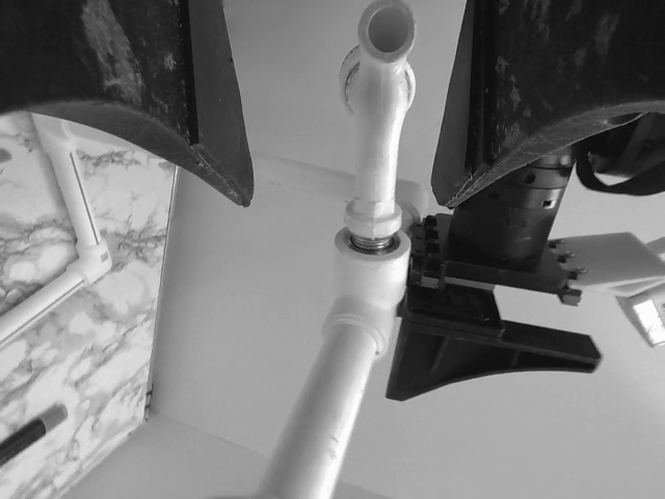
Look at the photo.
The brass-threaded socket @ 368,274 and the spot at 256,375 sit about 24.0 inches from each other.
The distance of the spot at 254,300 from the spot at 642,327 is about 22.8 inches.
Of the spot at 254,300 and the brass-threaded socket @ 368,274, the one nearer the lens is the brass-threaded socket @ 368,274.
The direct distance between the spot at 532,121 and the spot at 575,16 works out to 0.7 inches.
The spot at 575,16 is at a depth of 2.7 inches.
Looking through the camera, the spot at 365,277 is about 7.6 inches away.
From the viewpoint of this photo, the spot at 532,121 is 3.1 inches away.
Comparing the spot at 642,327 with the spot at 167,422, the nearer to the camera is the spot at 642,327.
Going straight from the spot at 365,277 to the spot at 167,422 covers 30.0 inches.
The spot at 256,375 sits 29.2 inches from the camera.
